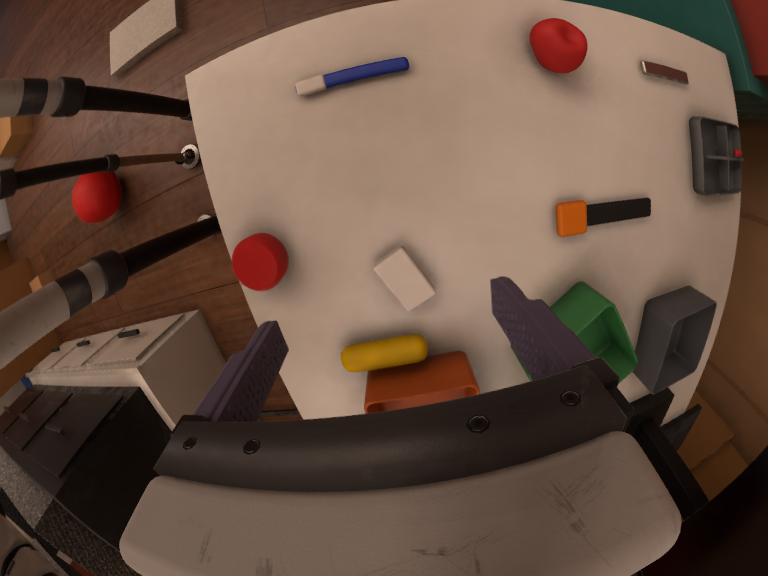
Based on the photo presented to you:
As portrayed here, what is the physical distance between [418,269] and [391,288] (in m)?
0.030

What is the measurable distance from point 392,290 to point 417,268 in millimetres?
30

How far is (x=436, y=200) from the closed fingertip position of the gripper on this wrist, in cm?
14.4

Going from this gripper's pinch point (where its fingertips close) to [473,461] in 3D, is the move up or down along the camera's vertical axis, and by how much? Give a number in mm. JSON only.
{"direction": "down", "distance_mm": 16}

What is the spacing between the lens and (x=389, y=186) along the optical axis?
9.83 inches

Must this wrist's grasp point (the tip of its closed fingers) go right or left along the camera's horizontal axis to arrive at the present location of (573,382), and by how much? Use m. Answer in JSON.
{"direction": "right", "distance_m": 0.042}

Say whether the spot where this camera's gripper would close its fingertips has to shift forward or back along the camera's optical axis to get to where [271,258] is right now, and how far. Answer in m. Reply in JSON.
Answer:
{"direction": "forward", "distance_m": 0.095}

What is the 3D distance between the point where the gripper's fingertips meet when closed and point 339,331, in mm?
163

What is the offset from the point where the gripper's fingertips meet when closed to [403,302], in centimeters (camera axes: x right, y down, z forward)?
(1.8, -0.2, 12.4)

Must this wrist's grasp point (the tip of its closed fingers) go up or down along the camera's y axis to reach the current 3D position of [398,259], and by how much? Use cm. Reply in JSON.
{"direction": "up", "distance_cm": 4.0}

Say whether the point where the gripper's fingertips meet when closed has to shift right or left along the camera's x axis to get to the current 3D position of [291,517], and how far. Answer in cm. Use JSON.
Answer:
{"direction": "left", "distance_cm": 1.6}

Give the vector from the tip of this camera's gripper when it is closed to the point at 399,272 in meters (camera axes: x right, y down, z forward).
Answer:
(0.014, -0.029, 0.113)

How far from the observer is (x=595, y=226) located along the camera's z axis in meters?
0.255

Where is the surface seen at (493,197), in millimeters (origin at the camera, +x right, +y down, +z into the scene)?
(98, -81, 250)

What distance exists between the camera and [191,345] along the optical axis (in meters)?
1.050

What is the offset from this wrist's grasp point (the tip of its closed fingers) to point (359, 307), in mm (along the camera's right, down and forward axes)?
(-24, 4, 143)

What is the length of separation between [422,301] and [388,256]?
2.06 inches

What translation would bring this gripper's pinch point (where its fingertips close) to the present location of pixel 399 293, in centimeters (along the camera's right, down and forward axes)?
(1.4, -1.0, 12.1)

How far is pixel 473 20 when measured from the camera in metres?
0.185

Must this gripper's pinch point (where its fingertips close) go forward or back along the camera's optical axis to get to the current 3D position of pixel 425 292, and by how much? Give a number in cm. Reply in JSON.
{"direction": "forward", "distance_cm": 12.0}
